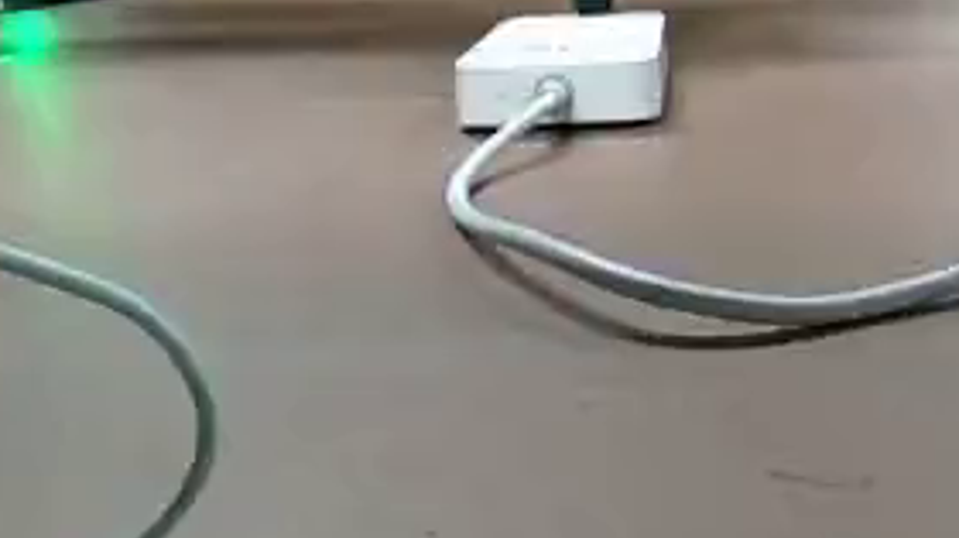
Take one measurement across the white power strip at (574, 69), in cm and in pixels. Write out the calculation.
Actual span ≈ 8.7 cm
Opposite edges: (456, 74), (664, 66)
Span in the image = √((664 − 456)² + (74 − 66)²) = 208 px
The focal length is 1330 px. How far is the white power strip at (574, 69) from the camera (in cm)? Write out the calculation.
Distance = focal length × actual span / span in the image = 1330 × 8.7 / 208 = 55.6 cm
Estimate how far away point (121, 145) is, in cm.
57.6
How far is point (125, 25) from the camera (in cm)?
101.8
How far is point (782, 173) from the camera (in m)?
0.477
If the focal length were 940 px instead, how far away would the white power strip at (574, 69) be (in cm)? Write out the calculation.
Distance = focal length × actual span / span in the image = 940 × 8.7 / 208 = 39.3 cm
